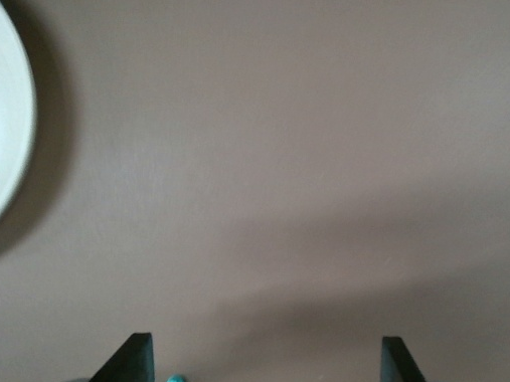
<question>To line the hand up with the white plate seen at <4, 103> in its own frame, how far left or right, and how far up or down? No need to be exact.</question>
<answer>It's 16 centimeters left and 11 centimeters up.</answer>
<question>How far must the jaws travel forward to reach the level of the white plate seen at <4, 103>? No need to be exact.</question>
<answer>Something like 8 centimeters.</answer>
